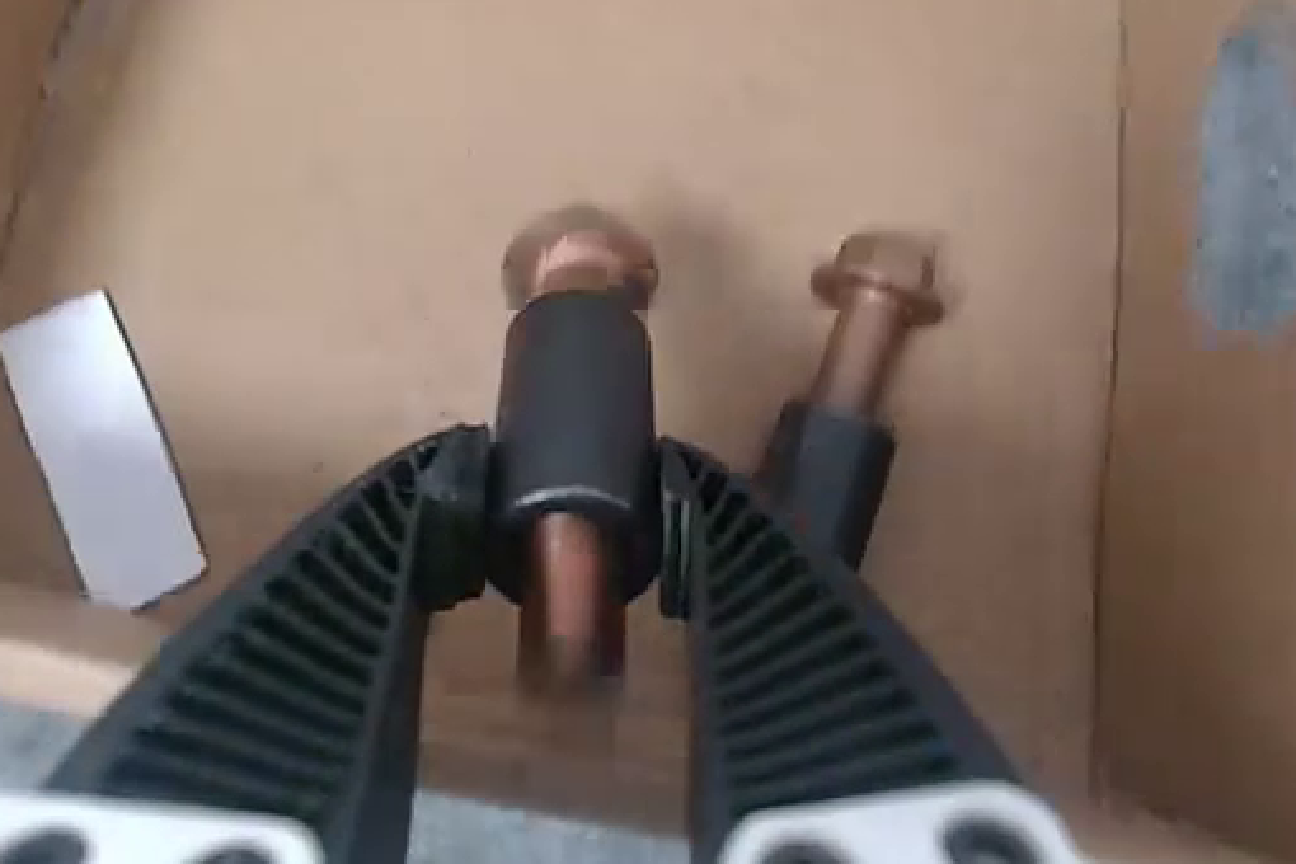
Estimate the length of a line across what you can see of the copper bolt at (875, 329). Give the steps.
Physical size ≈ 2.9 cm
Endpoints: (874, 408), (878, 232)
Apparent size = √((878 - 874)² + (408 - 232)²) = 176 px
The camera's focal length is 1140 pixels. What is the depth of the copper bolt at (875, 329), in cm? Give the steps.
Depth = focal length · physical size / apparent size = 1140 · 2.9 / 176 = 18.8 cm
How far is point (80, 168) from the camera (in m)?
0.19
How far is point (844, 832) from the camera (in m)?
0.07
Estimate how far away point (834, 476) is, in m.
0.17
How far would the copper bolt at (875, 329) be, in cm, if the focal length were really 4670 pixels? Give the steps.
Depth = focal length · physical size / apparent size = 4670 · 2.9 / 176 = 76.9 cm
